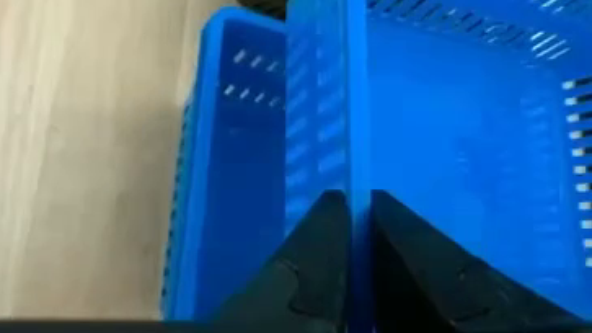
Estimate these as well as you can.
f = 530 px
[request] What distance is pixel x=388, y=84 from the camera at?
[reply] Approximately 0.173 m.
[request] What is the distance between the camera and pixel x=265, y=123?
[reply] 0.208 m or so.
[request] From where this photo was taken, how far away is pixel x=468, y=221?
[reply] Maybe 0.182 m.
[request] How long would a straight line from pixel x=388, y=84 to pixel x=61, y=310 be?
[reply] ~0.135 m
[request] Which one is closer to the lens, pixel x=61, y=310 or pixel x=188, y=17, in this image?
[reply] The nearer one is pixel x=61, y=310.
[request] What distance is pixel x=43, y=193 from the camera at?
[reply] It's 0.189 m away.
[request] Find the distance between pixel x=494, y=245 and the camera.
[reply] Around 0.185 m.
